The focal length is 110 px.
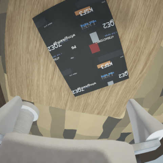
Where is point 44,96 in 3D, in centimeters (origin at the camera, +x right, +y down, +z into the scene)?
(-11.9, 4.8, 33.2)

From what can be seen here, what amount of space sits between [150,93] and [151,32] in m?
0.211

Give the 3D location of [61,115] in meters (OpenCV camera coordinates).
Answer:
(-0.076, 0.124, 0.383)

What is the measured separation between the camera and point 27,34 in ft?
0.753

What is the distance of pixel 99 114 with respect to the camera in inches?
14.78

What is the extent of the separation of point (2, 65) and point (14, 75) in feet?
0.184

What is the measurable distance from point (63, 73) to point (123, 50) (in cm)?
16.5

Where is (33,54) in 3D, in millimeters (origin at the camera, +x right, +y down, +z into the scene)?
(-125, -70, 258)

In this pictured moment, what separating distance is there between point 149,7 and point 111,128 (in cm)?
45.8

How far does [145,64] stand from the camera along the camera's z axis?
10.64 inches

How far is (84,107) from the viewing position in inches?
13.96

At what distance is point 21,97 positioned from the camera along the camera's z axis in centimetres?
33.9

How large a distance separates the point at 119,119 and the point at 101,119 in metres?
0.079

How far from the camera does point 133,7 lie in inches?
7.58

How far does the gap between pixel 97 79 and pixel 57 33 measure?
5.99 inches

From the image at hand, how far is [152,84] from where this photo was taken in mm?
310

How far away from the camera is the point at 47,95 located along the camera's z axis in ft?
1.079

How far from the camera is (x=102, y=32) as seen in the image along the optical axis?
8.67 inches
